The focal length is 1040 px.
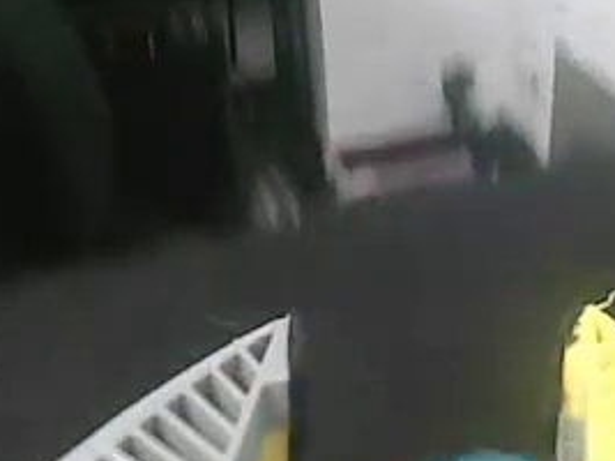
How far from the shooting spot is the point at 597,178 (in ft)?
1.879

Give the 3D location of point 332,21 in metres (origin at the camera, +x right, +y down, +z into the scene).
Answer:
(0.039, -0.333, 1.658)

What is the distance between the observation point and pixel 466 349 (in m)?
0.467

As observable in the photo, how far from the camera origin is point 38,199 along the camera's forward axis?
29.41 inches

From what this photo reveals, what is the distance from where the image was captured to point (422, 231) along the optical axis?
0.549 metres

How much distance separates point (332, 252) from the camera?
0.544 meters

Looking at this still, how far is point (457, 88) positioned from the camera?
5.594ft

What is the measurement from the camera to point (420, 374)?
45.7 cm

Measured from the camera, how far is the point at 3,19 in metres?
0.685

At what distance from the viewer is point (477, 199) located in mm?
570

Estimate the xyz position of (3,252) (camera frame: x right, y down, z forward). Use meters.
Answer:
(-0.208, 0.014, 0.750)
